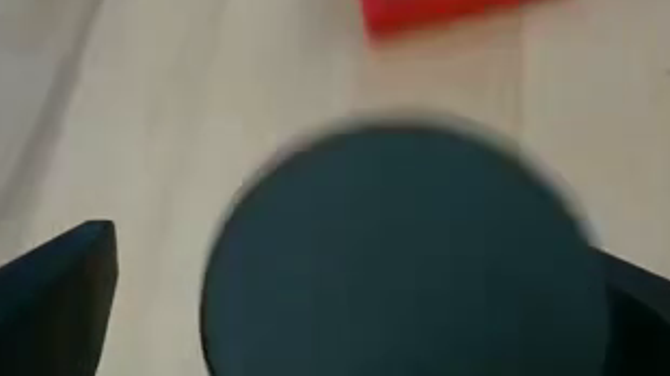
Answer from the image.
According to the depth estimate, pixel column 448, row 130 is 89 mm from the camera.
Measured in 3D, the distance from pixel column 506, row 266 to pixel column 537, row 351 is 9 mm.
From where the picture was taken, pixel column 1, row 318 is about 69 mm away.
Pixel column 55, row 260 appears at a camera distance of 87 mm.
